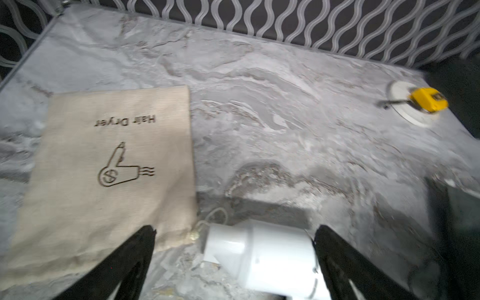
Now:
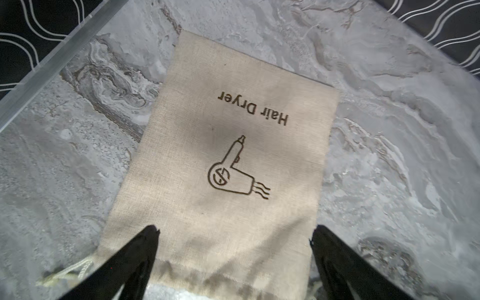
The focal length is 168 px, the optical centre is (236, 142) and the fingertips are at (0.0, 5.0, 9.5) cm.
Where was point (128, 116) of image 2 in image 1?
[16, 169]
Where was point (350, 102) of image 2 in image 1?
[202, 89]
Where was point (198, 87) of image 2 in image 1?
[74, 125]
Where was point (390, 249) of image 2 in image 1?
[261, 166]
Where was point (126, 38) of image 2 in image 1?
[4, 117]
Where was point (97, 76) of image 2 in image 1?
out of view
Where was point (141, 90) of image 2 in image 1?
[26, 147]
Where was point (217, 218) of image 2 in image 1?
[114, 206]
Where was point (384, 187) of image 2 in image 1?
[243, 130]
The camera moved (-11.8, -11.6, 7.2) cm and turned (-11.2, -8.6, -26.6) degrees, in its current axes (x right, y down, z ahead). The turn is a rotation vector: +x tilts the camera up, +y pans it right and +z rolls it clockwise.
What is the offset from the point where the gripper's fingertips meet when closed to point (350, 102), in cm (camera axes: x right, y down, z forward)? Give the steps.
In image 1: (202, 89)
Lens distortion: small
Corrected for the turn = (202, 89) rotated by (11.2, 8.6, 26.6) degrees = (262, 47)
Parallax in x = 262 - 350 = -88 px
Pixels from centre = 262 - 236 = 26 px
Depth = (focal length * move right - pixels from centre * move ahead) / parallax = (168 * (-11.8) - 26 * 7.2) / (-88) = (-1982.4 - 187.2) / (-88) = -2169.6 / (-88) = 24.7 cm
Right of the camera: about 16.8 cm
Down from the camera: about -5.5 cm
From the fingertips = (right, down, depth) - fingertips = (16.8, -5.5, 24.7) - (0.0, 5.0, 9.5) = (16.8, -10.5, 15.2) cm
Between the fingers? no
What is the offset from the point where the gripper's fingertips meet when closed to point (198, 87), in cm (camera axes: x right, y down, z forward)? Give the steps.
In image 1: (74, 125)
Lens distortion: small
Corrected for the turn = (74, 125) rotated by (11.2, 8.6, 26.6) degrees = (136, 32)
Parallax in x = 136 - 198 = -62 px
Pixels from centre = 136 - 236 = -100 px
Depth = (focal length * move right - pixels from centre * move ahead) / parallax = (168 * (-11.8) - (-100) * 7.2) / (-62) = (-1982.4 - (-720)) / (-62) = -1262.4 / (-62) = 20.4 cm
Right of the camera: about -4.6 cm
Down from the camera: about -6.1 cm
From the fingertips = (right, down, depth) - fingertips = (-4.6, -6.1, 20.4) - (0.0, 5.0, 9.5) = (-4.6, -11.1, 10.9) cm
Between the fingers? no
